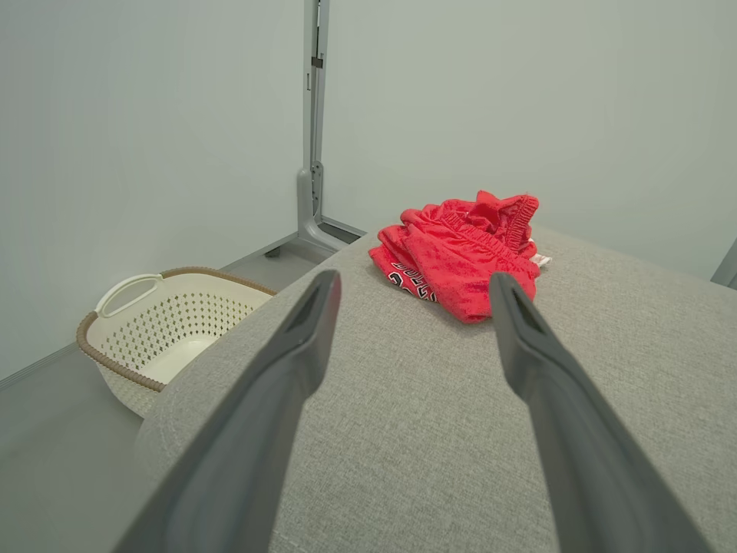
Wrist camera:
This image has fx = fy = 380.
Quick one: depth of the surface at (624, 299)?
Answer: I'd say 35.6 cm.
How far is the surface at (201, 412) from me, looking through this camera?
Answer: 25.0 cm from the camera.
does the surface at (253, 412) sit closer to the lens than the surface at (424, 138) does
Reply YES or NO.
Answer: YES
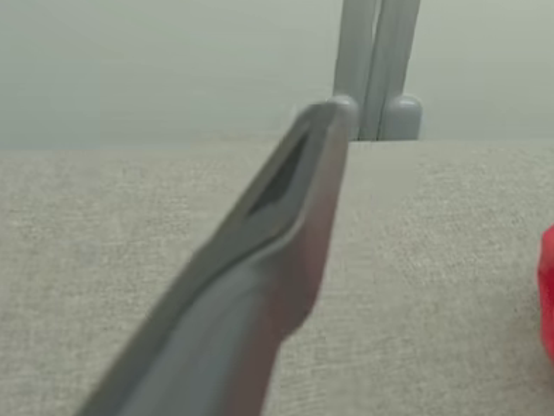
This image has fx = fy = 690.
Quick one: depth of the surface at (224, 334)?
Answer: I'd say 7.5 cm.
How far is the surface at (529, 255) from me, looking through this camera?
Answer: 32.4 cm from the camera.
